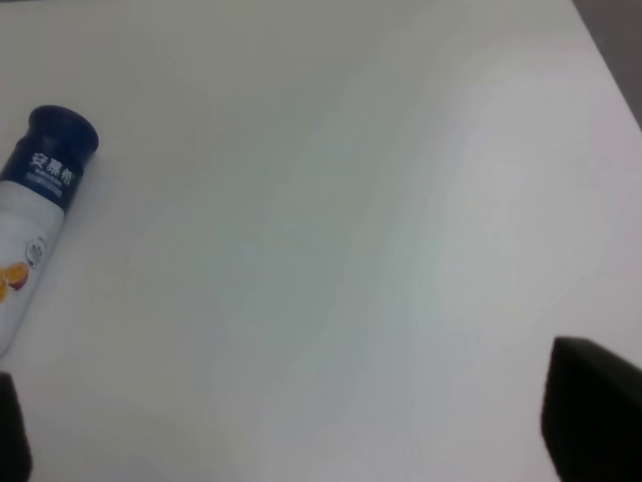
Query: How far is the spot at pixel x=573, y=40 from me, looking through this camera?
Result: ~23.1 inches.
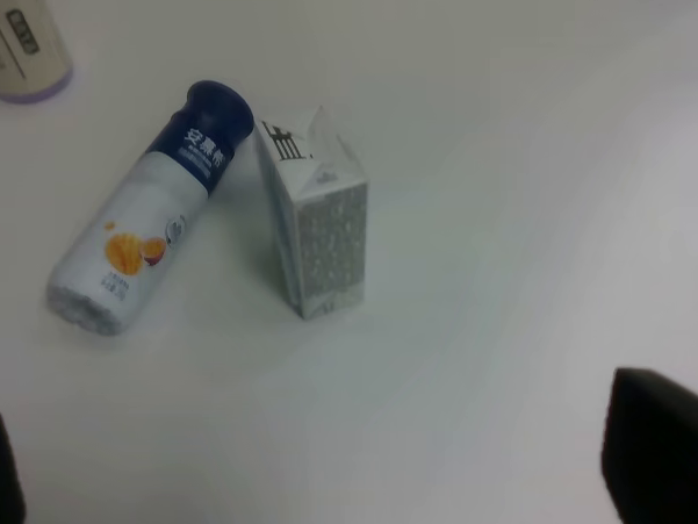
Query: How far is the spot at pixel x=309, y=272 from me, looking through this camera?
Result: ~15.6 inches.
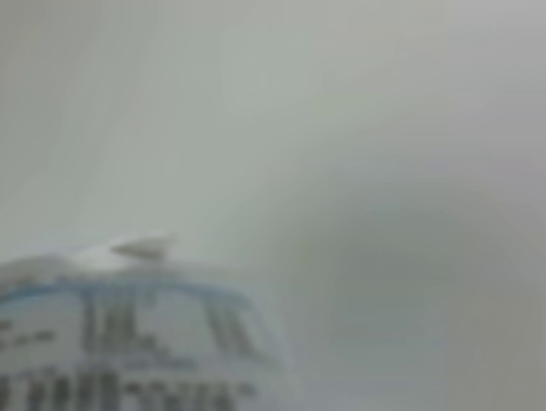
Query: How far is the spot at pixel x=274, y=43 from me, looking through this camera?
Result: ~18.4 inches.
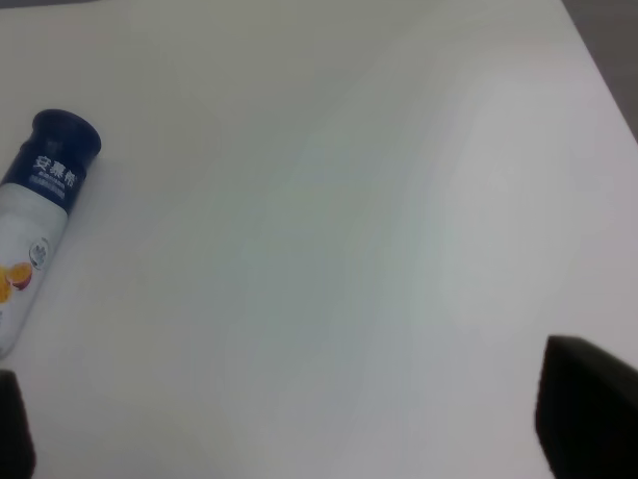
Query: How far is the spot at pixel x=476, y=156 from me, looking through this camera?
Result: ~20.0 inches.
